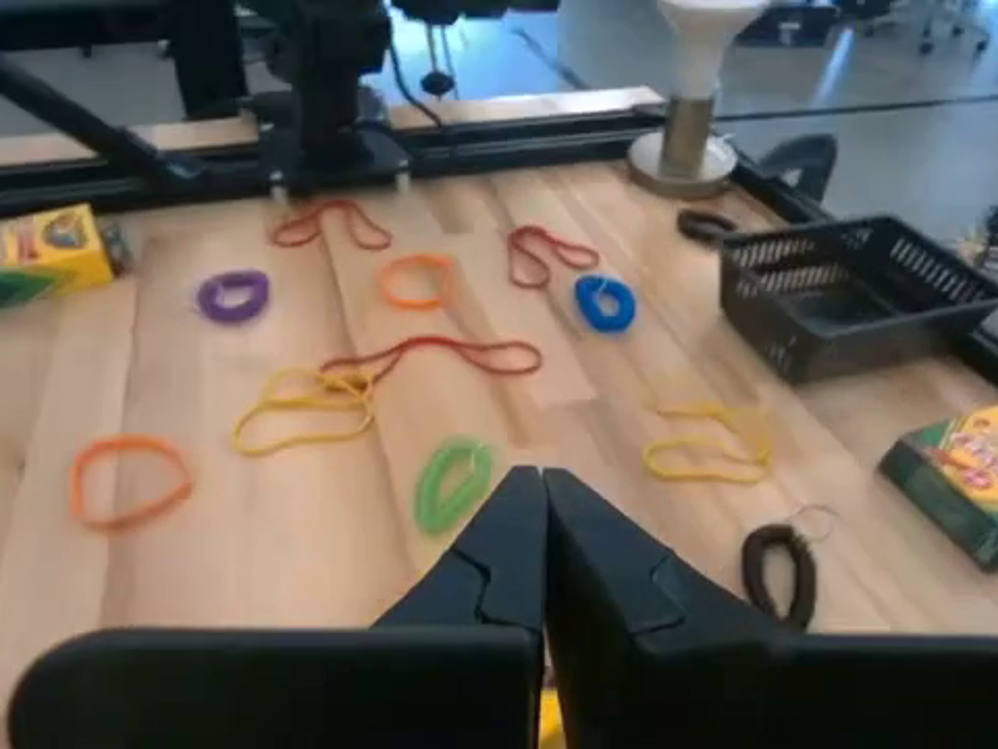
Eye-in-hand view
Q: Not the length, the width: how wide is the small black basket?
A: approx. 16 centimeters
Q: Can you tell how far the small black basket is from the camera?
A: approx. 50 centimeters
